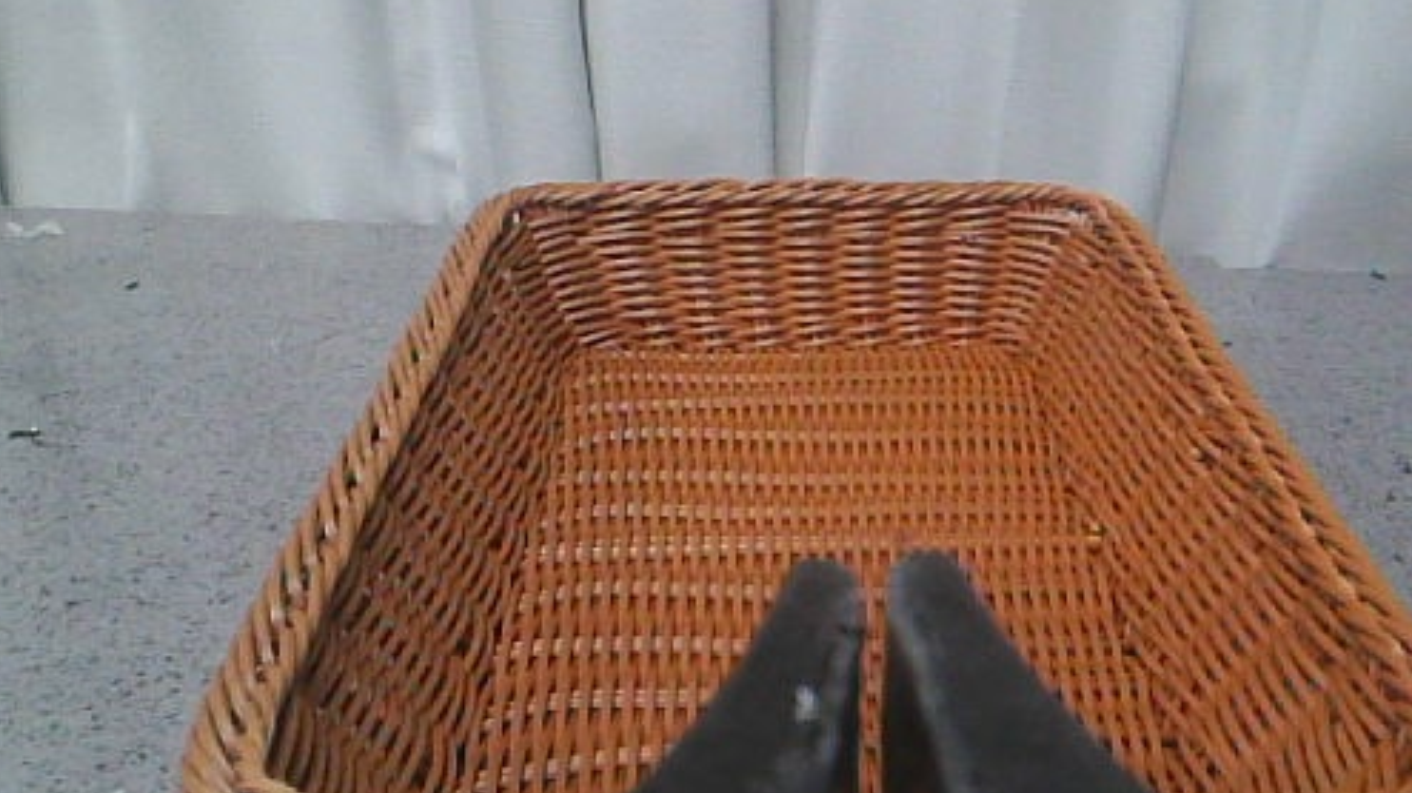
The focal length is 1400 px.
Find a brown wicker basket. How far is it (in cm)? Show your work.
Location: (380, 529)
Edges: (269, 575), (1328, 506)
Size in the image = √((1328 − 269)² + (575 − 506)²) = 1061 px
Actual size ≈ 24.2 cm
Depth = focal length × actual size / size in the image = 1400 × 24.2 / 1061 = 31.9 cm
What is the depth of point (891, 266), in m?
0.537
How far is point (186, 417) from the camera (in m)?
0.488
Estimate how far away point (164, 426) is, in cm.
48.2
